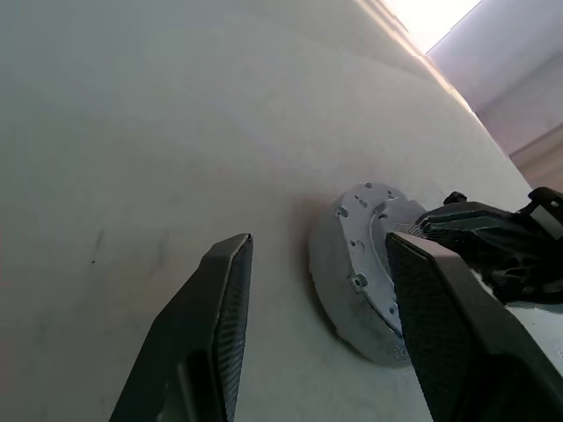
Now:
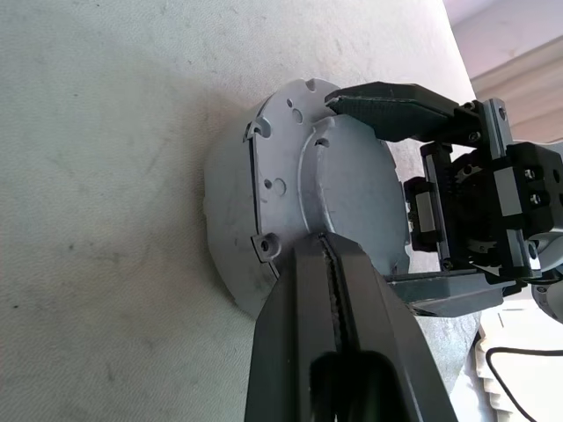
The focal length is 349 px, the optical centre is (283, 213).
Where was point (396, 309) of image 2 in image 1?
on the gripper
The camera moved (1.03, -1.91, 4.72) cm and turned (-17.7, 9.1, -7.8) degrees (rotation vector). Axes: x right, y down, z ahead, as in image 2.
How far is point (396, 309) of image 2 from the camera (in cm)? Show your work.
Same point in image 1: it moves with the camera, so can't triangulate
Estimated depth: about 6.6 cm
